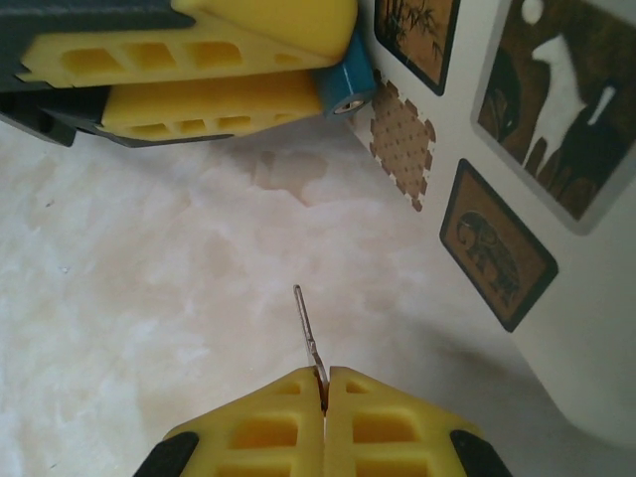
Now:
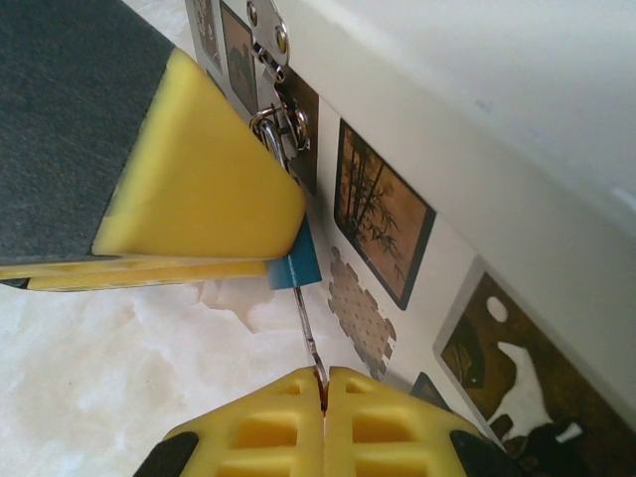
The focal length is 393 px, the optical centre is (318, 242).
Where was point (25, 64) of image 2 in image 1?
out of view
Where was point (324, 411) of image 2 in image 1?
on the gripper
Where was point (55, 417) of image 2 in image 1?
[128, 292]
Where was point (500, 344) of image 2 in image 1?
moved
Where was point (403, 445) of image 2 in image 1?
on the gripper
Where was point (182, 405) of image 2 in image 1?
[243, 274]
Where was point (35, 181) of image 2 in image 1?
out of view
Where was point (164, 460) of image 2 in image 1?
on the gripper
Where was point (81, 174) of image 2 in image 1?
out of view
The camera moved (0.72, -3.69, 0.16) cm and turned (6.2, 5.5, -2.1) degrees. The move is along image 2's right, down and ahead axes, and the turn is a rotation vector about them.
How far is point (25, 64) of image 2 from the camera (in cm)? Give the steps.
Match in image 1: out of view, so can't triangulate
Depth by eye ≈ 5.5 cm
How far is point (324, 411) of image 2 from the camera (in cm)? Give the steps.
Match in image 1: it moves with the camera, so can't triangulate
Depth by eye ≈ 7.2 cm
